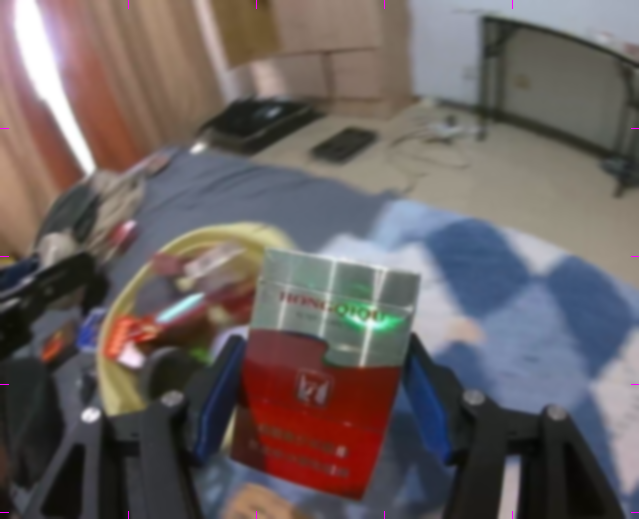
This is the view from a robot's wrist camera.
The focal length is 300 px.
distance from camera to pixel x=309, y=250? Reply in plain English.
Pixel x=309, y=250 appears at a camera distance of 13.1 inches.
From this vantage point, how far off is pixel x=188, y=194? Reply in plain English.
The range from the camera to pixel x=188, y=194 is 19.1 inches.
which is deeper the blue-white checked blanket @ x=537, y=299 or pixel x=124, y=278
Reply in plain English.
Of the pair the blue-white checked blanket @ x=537, y=299 and pixel x=124, y=278, the one farther out is pixel x=124, y=278.
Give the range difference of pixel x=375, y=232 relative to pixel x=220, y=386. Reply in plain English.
The range offset of pixel x=375, y=232 beyond pixel x=220, y=386 is 9.6 inches.
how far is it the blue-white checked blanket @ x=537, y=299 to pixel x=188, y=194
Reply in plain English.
In the real scene, the blue-white checked blanket @ x=537, y=299 and pixel x=188, y=194 are separated by 20.8 inches, point to point.
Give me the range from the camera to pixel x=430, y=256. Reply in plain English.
Looking through the camera, pixel x=430, y=256 is about 11.3 inches away.
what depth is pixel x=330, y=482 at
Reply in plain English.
Pixel x=330, y=482 sits 3.3 inches from the camera.
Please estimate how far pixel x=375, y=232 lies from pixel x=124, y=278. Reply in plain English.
The distance separating pixel x=375, y=232 and pixel x=124, y=278 is roughly 14.3 inches.
